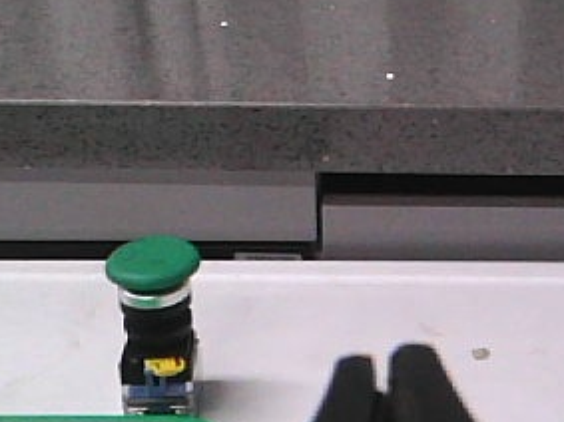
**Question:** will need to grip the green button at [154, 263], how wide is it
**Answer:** 3.7 cm.

